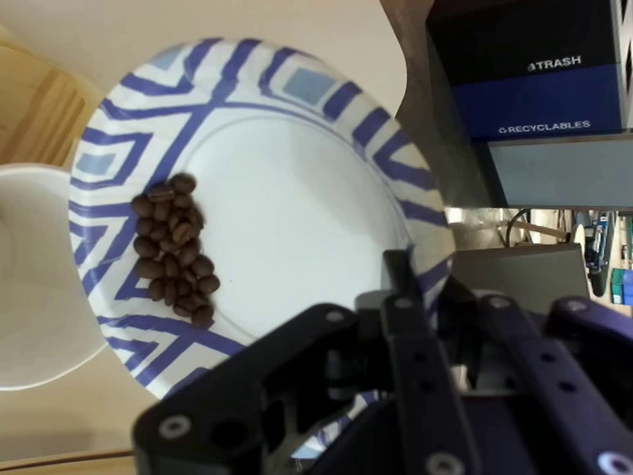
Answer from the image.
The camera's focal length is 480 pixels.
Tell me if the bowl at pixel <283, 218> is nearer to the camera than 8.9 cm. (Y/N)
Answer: N
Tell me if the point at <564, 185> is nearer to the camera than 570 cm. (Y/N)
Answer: Y
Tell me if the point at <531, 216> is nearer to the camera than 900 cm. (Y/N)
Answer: Y
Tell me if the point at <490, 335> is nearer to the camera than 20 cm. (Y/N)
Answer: Y
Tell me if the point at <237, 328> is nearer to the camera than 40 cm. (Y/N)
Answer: Y
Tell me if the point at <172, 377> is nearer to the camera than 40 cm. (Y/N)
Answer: Y
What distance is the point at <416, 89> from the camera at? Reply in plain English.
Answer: Measured from the camera, the point at <416, 89> is 226.9 cm away.
